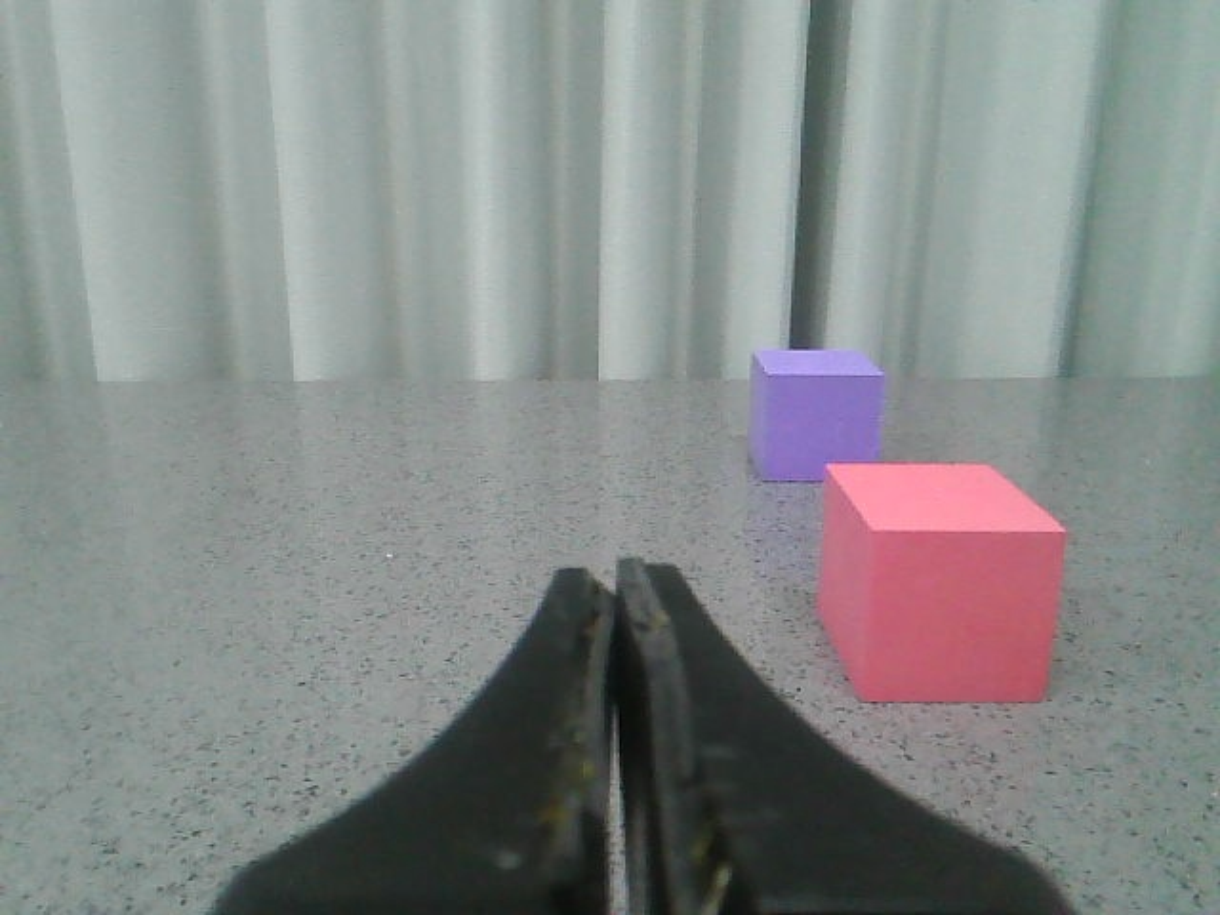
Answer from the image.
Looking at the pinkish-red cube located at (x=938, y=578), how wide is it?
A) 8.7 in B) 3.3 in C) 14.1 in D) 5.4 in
B

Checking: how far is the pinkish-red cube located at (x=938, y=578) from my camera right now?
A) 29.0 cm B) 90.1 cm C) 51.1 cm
A

